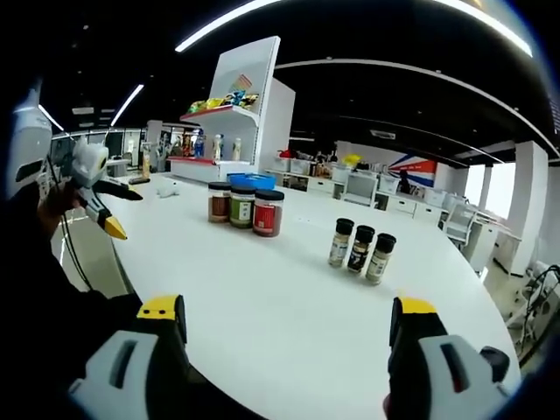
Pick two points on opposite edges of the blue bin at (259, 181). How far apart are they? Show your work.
Physical size ≈ 31.8 cm
Edge pixels: (227, 177), (275, 183)
Size in pixels = √((275 − 227)² + (183 − 177)²) = 48 px
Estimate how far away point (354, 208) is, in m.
1.030
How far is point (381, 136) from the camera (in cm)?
568.4
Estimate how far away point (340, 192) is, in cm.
256.9
